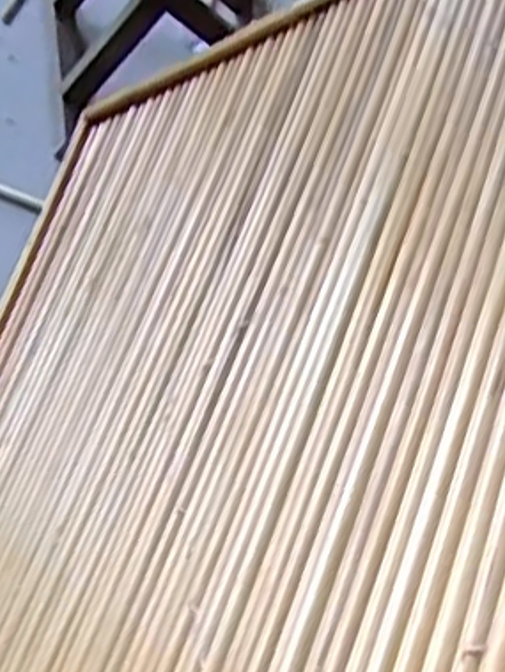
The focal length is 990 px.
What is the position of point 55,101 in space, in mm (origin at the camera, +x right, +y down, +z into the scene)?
(-189, -226, 987)

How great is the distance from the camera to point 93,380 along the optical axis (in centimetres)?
42.8

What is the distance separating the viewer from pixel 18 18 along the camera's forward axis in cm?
107.6

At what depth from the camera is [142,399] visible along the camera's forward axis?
1.237 ft

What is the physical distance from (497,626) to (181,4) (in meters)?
0.83

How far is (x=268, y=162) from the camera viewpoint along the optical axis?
0.41 meters

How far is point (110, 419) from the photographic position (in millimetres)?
393

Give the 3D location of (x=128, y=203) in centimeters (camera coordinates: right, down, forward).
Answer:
(-6.1, -6.5, 50.0)

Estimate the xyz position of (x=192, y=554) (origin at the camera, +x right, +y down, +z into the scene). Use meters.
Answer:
(-0.018, 0.065, 0.295)

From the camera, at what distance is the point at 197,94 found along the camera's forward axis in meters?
0.51

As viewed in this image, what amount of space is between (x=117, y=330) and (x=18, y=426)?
0.226 ft

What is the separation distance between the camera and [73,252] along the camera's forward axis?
0.51 m

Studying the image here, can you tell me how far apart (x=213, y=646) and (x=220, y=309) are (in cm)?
14.4

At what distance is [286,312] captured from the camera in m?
0.34

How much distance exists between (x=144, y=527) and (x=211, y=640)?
0.07 meters

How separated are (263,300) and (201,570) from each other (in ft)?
0.35

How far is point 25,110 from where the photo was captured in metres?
0.99
